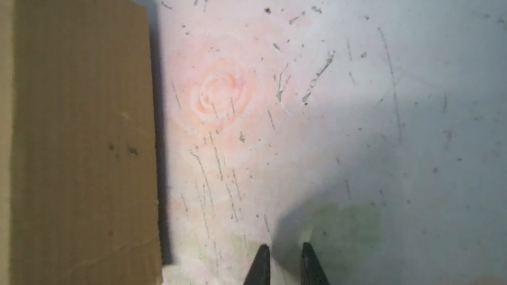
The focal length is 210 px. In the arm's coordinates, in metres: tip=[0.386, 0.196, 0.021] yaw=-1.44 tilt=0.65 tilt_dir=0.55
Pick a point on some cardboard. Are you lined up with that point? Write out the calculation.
Cardboard: at (73, 253)
Where the gripper would land, going straight down: (284, 249)
Error right in the image: about -0.076 m
Error up in the image: about 0.006 m
Image right, in the arm's axes = (cos(yaw), sin(yaw)) = (cos(-1.44), sin(-1.44)) = (0.130, -0.991)
Image up, in the arm's axes = (-sin(yaw), cos(yaw)) = (0.991, 0.130)
Move = error right * image right + error up * image up = -0.076 * (0.130, -0.991) + 0.006 * (0.991, 0.130) = (-0.004, 0.076) m
New position = tip + move = (0.386, 0.196) + (-0.004, 0.076) = (0.382, 0.272) m
Length of the move = sqrt((-0.004)^2 + 0.076^2) = 0.076 m
Lined up (within 0.02 m)? 0.076 >= 0.02, so no
